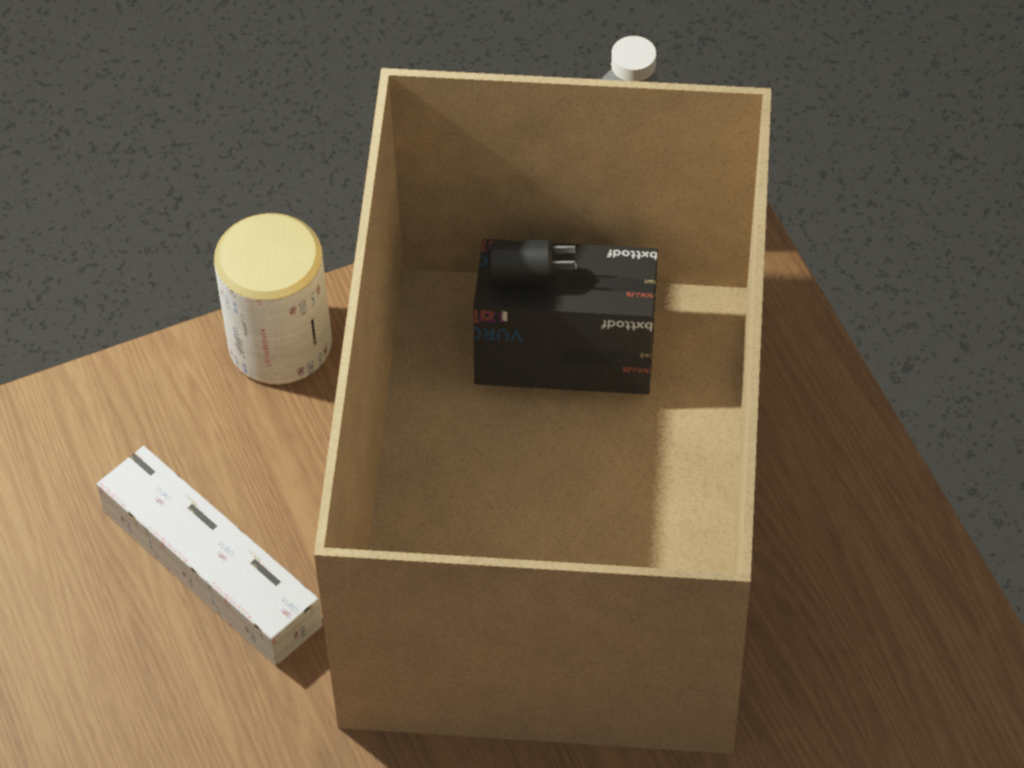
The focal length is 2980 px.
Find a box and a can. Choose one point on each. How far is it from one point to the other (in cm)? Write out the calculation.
Box: pixel (570, 323), depth ~ 204.2 cm
Can: pixel (273, 298), depth ~ 202.5 cm
Offset in the image plane ~ 20.3 cm
Depth offset = 204.2 - 202.5 = 1.7 cm
Distance = sqrt(offset in the image plane**2 + depth offset**2) = sqrt(20.3**2 + 1.7**2) = 20.4 cm
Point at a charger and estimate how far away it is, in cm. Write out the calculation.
Pixel: (526, 262)
Opposite edges: (488, 262), (574, 262)
Span in pixels = 574 - 488 = 86 px
True span ~ 5.9 cm
Depth = focal length * true span / span in pixels = 2980 * 5.9 / 86 = 204.4 cm
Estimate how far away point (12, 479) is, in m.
2.072
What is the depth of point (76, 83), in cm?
318.4
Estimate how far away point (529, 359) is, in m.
2.068
